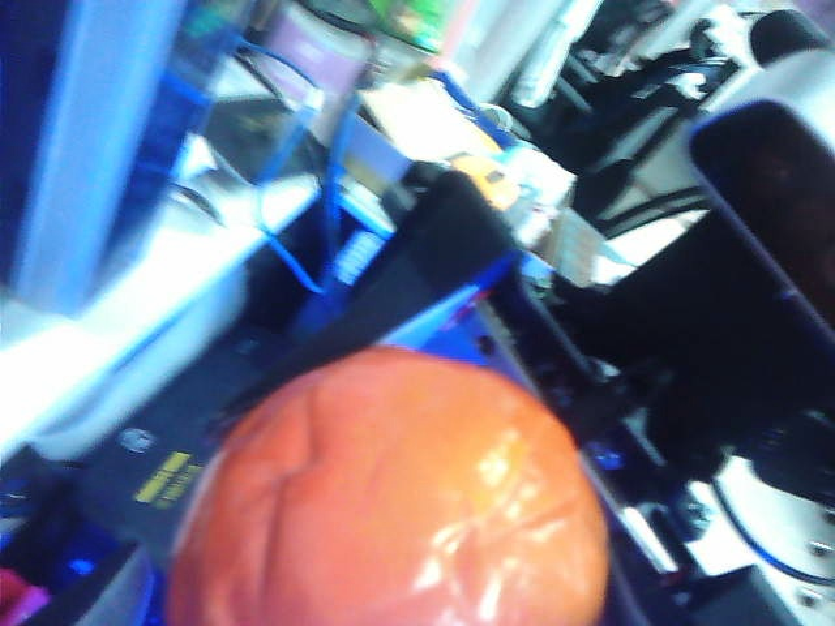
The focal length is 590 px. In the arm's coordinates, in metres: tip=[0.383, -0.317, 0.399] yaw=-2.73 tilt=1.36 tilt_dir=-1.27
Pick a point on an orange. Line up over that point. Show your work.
Orange: at (392, 496)
Going straight down, the gripper lands at: (370, 551)
Error right in the image ≈ -0.006 m, after correcting for the viewing angle (in raw pixels, the point is right of the landing spot)
Error up in the image ≈ -0.002 m
Image right, in the arm's axes = (cos(yaw), sin(yaw)) = (cos(-2.73), sin(-2.73)) = (-0.916, -0.400)
Image up, in the arm's axes = (-sin(yaw), cos(yaw)) = (0.400, -0.916)
Move = error right × image right + error up × image up = -0.006 × (-0.916, -0.400) + (-0.002) × (0.400, -0.916) = (0.005, 0.004) m
Target = tip + move = (0.383, -0.317) + (0.005, 0.004) = (0.388, -0.313) m
Length of the move = √(0.005² + 0.004²) = 0.006 m
Lined up to begin with (within 0.02 m)? 0.006 < 0.02, so yes
